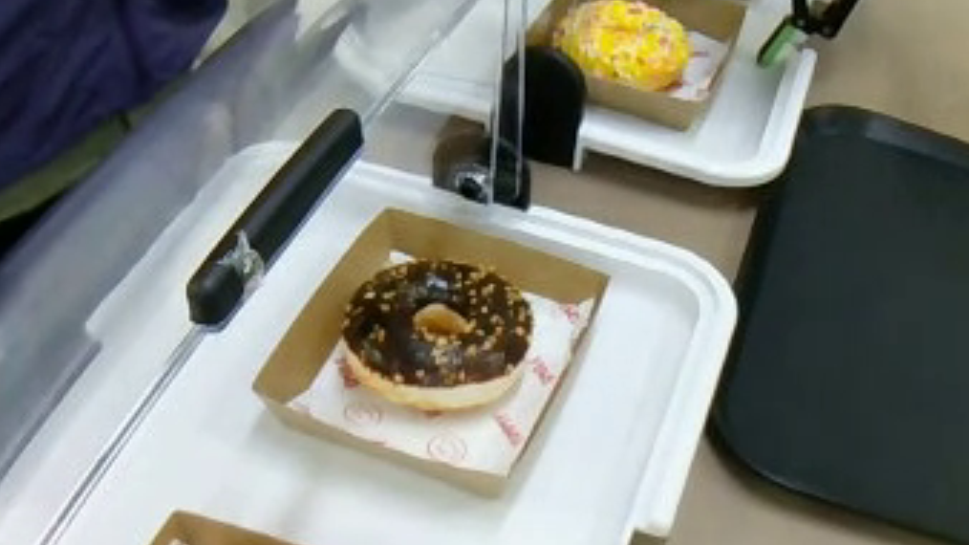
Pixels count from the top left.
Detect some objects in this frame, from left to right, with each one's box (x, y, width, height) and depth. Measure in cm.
1. brown cardboard box: [252, 209, 356, 287], 49.4 cm
2. white printed paper: [287, 293, 306, 183], 48.6 cm
3. chocolate donut: [341, 261, 192, 149], 49.9 cm
4. yellow donut: [553, 0, 138, 92], 68.3 cm
5. white printed paper: [662, 29, 66, 71], 73.6 cm

